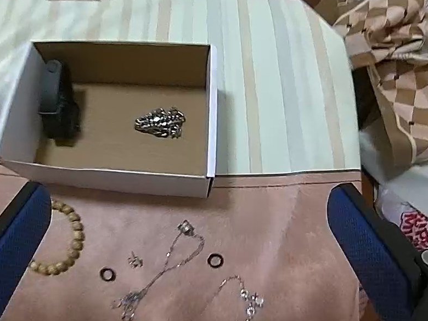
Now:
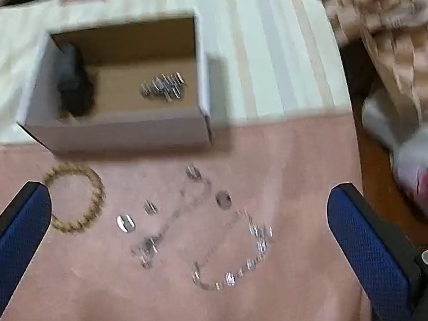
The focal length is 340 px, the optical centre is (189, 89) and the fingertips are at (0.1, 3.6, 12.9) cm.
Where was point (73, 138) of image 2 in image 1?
[54, 176]
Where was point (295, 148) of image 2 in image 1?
[298, 211]
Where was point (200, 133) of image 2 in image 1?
[199, 190]
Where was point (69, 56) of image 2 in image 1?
[55, 75]
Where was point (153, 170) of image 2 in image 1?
[142, 218]
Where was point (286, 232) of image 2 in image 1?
[278, 300]
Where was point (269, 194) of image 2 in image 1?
[265, 259]
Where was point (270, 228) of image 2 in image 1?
[263, 295]
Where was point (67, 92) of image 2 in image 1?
[49, 116]
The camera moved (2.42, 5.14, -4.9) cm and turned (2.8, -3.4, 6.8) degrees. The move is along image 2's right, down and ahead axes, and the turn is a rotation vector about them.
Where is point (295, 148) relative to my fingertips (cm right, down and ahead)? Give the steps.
Match in image 1: (298, 211)
Lens distortion: too large to triangulate
Depth: about 32.1 cm
Right of the camera: about 10.5 cm
Down from the camera: about 5.9 cm
From the fingertips = (right, down, depth) - fingertips = (10.5, 5.9, 32.1) - (0.1, 3.6, 12.9) = (10.4, 2.3, 19.2) cm
If I closed now, would that point be between the fingertips? no
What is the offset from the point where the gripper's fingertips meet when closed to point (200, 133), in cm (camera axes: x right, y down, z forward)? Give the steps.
Match in image 1: (199, 190)
Lens distortion: small
Corrected for the turn = (199, 190) rotated by (-2.8, 3.4, -6.8) degrees = (233, 206)
Disparity in y = 206 - 133 = 73 px
Pixels from centre = 206 - 89 = 117 px
Depth = (focal length * move down - pixels from centre * move ahead) / disparity = (340 * 5.14 - 117 * (-4.9)) / 73 = (1747.6 - (-573.3)) / 73 = 2320.9 / 73 = 31.8 cm
Right of the camera = (x - centre x) * depth / focal length = (200 - 189) * 31.8 / 340 = 1.0 cm
Down from the camera = (y - centre y) * depth / focal length = (133 - 89) * 31.8 / 340 = 4.1 cm
From the fingertips = (right, down, depth) - fingertips = (1.0, 4.1, 31.8) - (0.1, 3.6, 12.9) = (0.9, 0.5, 18.9) cm
If I closed now, would that point be between the fingertips? no
